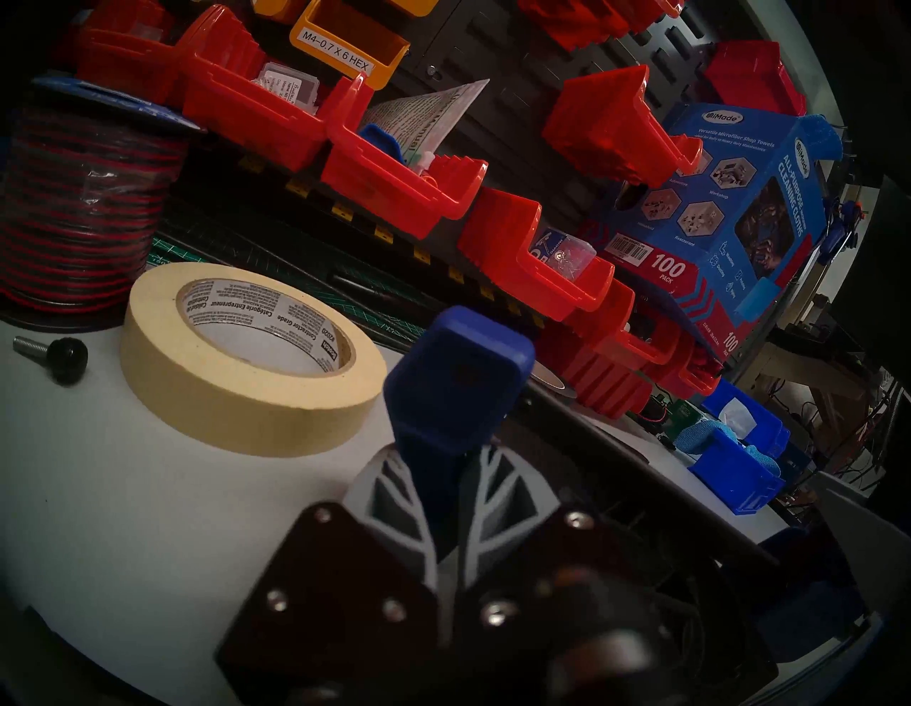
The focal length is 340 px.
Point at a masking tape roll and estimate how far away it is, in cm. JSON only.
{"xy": [235, 359], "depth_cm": 11.3}
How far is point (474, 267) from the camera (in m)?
0.55
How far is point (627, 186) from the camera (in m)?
0.39
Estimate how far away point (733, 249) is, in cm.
29.9
